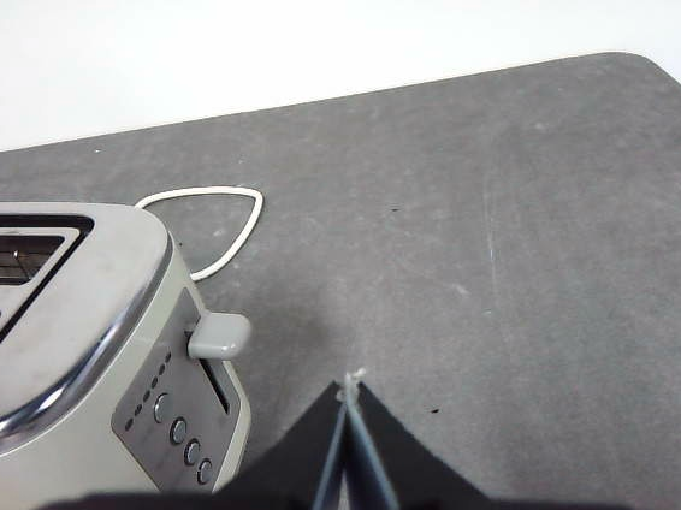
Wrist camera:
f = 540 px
Query: Is the grey button near (163,405) left or right of the robot hand?
Result: Left
Query: Is the toaster near (101,385) left or right of the robot hand?
Result: Left
Query: how far do I still have to push forward to be even with the toaster near (101,385)
Roughly is fine.
Result: Around 75 mm
Query: i need the depth for the grey button near (163,405)
Roughly is fine.
Result: Around 261 mm
